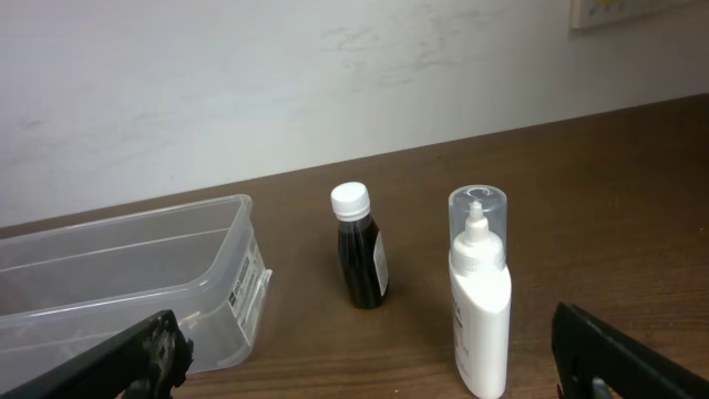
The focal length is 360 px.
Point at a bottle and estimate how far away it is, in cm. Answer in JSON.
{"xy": [481, 282], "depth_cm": 19.0}
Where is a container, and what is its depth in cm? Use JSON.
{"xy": [92, 275], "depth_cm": 40.4}
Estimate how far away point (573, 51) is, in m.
0.548
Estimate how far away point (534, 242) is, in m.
0.357
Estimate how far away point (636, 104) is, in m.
0.594
